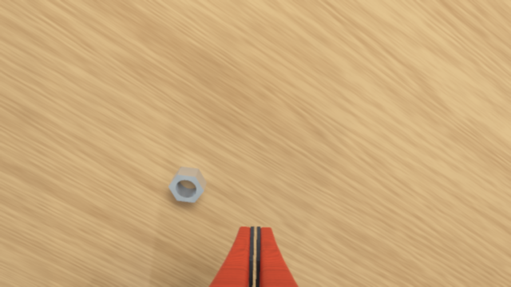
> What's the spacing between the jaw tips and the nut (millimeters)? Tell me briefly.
Around 75 millimetres to the nut.
